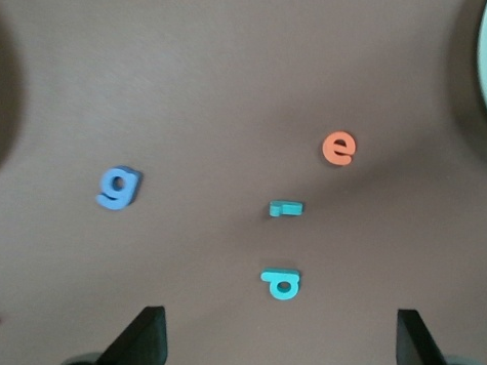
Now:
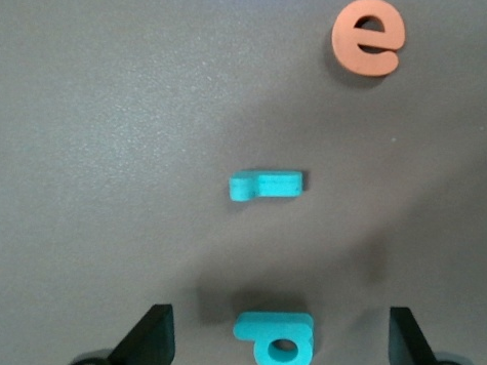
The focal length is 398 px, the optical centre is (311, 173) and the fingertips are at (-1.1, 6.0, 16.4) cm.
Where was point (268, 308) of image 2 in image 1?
[278, 266]
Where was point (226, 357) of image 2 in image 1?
[254, 289]
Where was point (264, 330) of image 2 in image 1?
[275, 277]
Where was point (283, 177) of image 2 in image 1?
[293, 206]
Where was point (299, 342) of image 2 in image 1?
[292, 283]
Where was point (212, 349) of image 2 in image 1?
[247, 285]
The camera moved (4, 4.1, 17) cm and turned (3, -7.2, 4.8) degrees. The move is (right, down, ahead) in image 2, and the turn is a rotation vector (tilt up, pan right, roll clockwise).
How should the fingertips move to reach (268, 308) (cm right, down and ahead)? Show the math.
Same point in image 1: (278, 266)
Lens distortion: small
Without the rotation = (278, 266) rotated by (-3, 7.2, -4.8) degrees = (337, 289)
Parallax in x = 337 - 268 = 69 px
Pixels from centre = 337 - 311 = 26 px
Depth = (focal length × move right - pixels from centre × move ahead) / parallax = (398 × 4 - 26 × 17) / 69 = (1592 - 442) / 69 = 1150 / 69 = 16.7 cm
Right of the camera = (x - centre x) × depth / focal length = (268 - 311) × 16.7 / 398 = -1.8 cm
Down from the camera = (y - centre y) × depth / focal length = (308 - 173) × 16.7 / 398 = 5.7 cm
From the fingertips = (right, down, depth) - fingertips = (-1.8, 5.7, 16.7) - (-1.1, 6.0, 16.4) = (-0.7, -0.3, 0.3) cm
Would the fingertips close on that exact spot? yes
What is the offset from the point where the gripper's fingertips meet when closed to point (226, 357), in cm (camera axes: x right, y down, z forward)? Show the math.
Same point in image 1: (254, 289)
Lens distortion: small
Without the rotation = (254, 289) rotated by (-3, 7.2, -4.8) degrees = (315, 313)
Parallax in x = 315 - 226 = 89 px
Pixels from centre = 315 - 311 = 4 px
Depth = (focal length × move right - pixels from centre × move ahead) / parallax = (398 × 4 - 4 × 17) / 89 = (1592 - 68) / 89 = 1524 / 89 = 17.1 cm
Right of the camera = (x - centre x) × depth / focal length = (226 - 311) × 17.1 / 398 = -3.7 cm
Down from the camera = (y - centre y) × depth / focal length = (357 - 173) × 17.1 / 398 = 7.9 cm
From the fingertips = (right, down, depth) - fingertips = (-3.7, 7.9, 17.1) - (-1.1, 6.0, 16.4) = (-2.6, 1.9, 0.7) cm
Would the fingertips close on that exact spot? no
